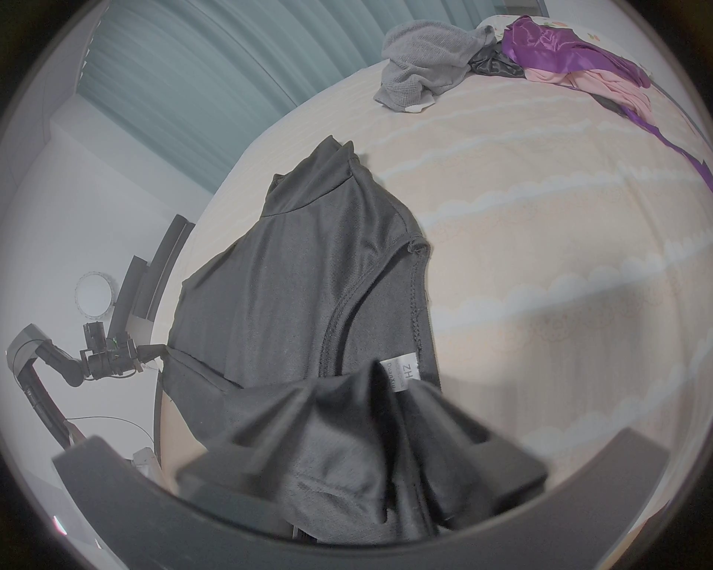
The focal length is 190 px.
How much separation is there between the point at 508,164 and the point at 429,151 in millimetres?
79

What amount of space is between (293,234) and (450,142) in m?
0.195

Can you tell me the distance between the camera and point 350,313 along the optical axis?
0.444 feet

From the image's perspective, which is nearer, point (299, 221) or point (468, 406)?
point (468, 406)

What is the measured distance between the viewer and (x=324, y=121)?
383 mm

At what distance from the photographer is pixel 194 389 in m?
0.158

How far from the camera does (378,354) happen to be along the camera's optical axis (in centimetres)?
11.6

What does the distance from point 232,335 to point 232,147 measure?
2.087m

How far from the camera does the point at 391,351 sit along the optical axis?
0.369 ft

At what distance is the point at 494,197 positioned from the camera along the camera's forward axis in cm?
11.6

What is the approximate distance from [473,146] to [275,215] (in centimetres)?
25.3

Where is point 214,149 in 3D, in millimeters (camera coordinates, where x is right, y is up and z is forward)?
(-1407, 1344, 1385)

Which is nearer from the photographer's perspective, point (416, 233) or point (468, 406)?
point (468, 406)

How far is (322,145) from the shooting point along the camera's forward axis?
0.807ft

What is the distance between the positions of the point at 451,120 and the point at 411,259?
19.5 cm

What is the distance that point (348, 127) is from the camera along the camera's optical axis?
11.19 inches

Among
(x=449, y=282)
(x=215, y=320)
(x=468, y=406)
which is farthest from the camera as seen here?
(x=215, y=320)

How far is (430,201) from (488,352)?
11.7 cm

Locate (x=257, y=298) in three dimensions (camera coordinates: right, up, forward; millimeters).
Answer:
(-110, -15, 199)

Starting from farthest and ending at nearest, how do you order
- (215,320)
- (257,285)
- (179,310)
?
(179,310)
(215,320)
(257,285)

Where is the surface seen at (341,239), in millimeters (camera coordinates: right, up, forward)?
(-13, 39, 164)

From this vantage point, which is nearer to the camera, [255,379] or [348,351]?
[348,351]

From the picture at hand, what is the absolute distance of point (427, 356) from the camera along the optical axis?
0.101 metres
